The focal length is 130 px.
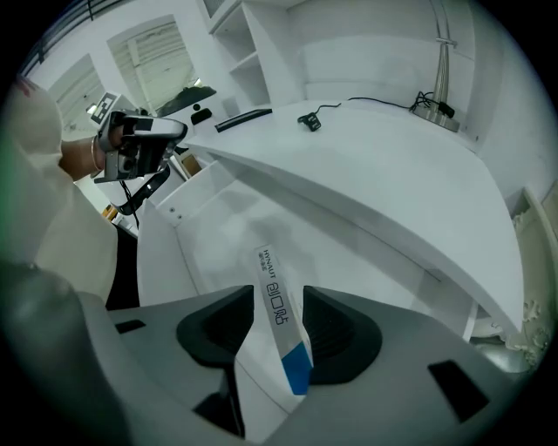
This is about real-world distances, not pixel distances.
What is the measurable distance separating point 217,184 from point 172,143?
0.197 meters

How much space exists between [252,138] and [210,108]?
0.988 meters

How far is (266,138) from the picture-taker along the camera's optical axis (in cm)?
21.1

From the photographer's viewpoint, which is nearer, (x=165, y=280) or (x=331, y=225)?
(x=165, y=280)

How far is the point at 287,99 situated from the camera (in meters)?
0.465

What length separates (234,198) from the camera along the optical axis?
0.338m

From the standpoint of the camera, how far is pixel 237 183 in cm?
37.7

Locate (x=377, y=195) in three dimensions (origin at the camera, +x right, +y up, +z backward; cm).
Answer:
(8.1, 2.1, -9.0)

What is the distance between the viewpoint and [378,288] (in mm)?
151

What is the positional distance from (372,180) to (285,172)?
0.087m

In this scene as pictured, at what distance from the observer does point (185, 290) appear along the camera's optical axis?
0.591 feet

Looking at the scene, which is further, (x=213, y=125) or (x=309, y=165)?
(x=213, y=125)

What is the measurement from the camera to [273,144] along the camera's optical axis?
0.185m

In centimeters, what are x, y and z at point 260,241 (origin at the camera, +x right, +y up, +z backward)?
(-3.3, -3.8, -24.3)

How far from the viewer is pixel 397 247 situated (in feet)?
0.551

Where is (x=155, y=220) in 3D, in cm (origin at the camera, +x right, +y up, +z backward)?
(-28.2, 0.2, -23.8)

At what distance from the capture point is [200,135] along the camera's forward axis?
479 mm

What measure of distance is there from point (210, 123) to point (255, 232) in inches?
41.97

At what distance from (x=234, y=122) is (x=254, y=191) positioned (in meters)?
0.273

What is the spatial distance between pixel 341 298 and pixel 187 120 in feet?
3.950

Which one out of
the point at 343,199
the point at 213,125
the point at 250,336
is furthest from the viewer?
the point at 213,125

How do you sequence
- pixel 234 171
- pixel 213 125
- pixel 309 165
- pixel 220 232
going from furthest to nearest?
1. pixel 213 125
2. pixel 234 171
3. pixel 220 232
4. pixel 309 165

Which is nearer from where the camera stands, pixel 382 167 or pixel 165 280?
pixel 382 167
